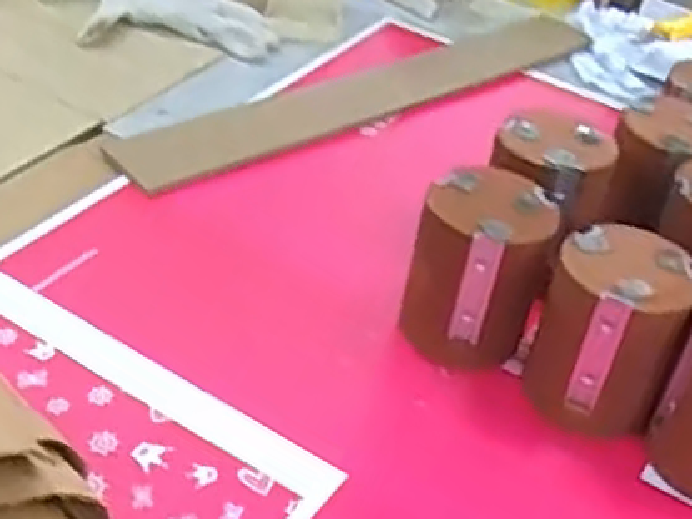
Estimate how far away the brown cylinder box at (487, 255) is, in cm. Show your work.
Edge pixels: (501, 169), (450, 368)
Real size ≈ 12.8 cm
Size in pixels = √((501 − 450)² + (368 − 169)²) = 205 px
Focal length ≈ 1060 px
Distance = focal length × real size / size in pixels = 1060 × 12.8 / 205 = 66.2 cm
